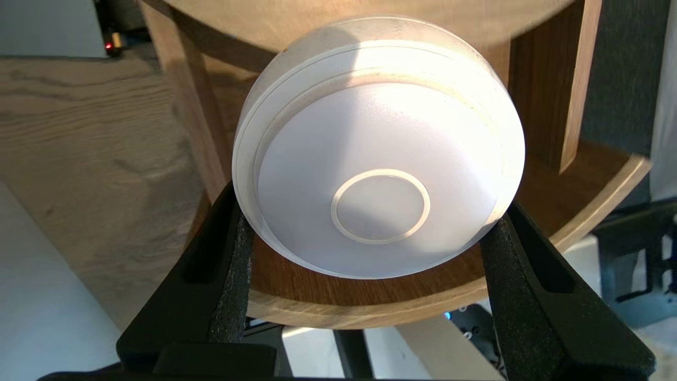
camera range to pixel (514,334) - 3.3 inches
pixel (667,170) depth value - 20.2 inches
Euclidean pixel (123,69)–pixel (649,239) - 33.8 inches
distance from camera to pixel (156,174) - 28.4 inches
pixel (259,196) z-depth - 3.4 inches
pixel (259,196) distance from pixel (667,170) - 26.4 inches
